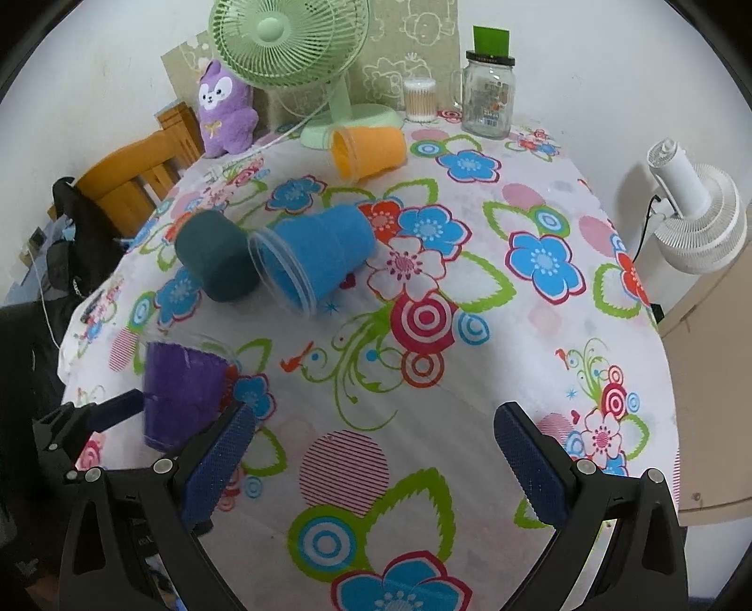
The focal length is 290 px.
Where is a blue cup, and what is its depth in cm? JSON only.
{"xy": [304, 257], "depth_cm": 18.0}
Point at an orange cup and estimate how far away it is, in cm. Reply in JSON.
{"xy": [361, 151], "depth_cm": 26.8}
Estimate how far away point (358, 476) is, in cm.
16.4
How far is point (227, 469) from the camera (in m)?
0.082
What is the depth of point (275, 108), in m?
0.458
